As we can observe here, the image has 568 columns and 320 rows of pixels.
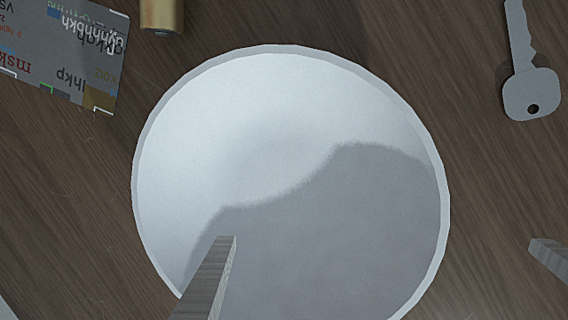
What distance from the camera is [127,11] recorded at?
0.464 feet

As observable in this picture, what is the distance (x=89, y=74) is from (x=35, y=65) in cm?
3.5

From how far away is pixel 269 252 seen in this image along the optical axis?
15.0 cm

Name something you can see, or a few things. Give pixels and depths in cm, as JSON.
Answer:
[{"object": "card", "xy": [66, 49], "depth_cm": 15.2}, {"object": "key", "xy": [524, 72], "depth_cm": 11.1}, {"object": "bowl", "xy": [293, 187], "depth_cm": 13.9}]

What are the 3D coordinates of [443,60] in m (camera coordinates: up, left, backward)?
(0.041, -0.066, -0.118)

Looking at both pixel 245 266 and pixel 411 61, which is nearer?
pixel 411 61

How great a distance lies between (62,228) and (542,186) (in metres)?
0.261

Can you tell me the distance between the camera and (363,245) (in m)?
0.134

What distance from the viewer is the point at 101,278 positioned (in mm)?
184

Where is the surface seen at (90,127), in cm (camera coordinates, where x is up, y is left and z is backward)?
(1.8, 11.0, -16.1)

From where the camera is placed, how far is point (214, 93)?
0.121m

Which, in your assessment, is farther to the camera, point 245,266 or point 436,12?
point 245,266

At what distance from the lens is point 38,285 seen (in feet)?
0.649

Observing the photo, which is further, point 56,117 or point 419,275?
point 56,117

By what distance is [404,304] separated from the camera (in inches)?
4.36

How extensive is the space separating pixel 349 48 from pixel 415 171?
0.195 feet

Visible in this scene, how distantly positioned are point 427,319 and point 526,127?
0.334 feet

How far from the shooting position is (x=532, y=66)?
110 mm
